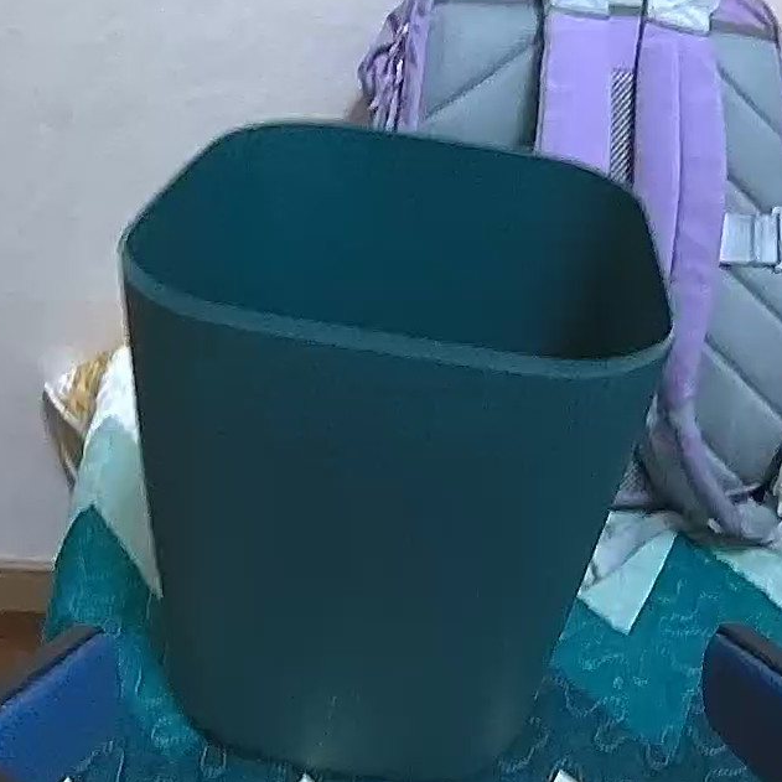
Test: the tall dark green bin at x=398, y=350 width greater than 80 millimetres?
yes
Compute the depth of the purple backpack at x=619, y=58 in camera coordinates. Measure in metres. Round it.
Around 0.61 metres.
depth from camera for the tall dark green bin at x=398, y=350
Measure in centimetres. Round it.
Close to 31 centimetres.
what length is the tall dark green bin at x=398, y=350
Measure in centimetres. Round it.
My estimate is 34 centimetres.
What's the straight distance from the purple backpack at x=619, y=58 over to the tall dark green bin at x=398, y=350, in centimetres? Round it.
Roughly 40 centimetres in a straight line.
